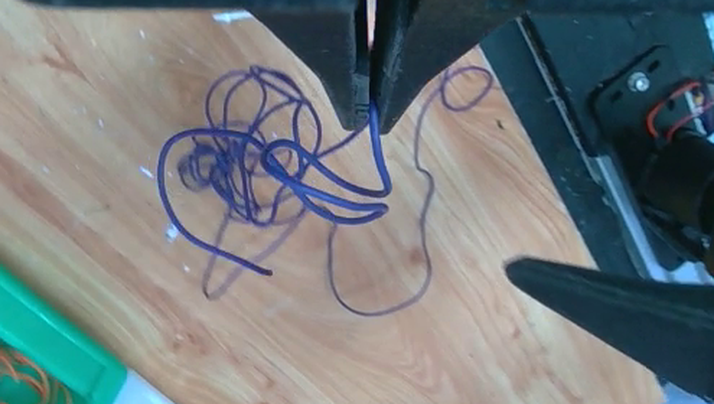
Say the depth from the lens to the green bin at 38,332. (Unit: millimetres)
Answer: 335 mm
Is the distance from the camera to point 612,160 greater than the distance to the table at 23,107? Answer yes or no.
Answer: Yes
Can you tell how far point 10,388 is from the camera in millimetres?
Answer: 367 mm
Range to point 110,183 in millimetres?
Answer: 357 mm
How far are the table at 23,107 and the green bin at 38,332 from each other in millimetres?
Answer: 123 mm
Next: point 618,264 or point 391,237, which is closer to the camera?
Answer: Point 391,237
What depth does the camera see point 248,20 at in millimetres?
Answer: 348 mm
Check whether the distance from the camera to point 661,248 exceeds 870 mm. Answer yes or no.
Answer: No
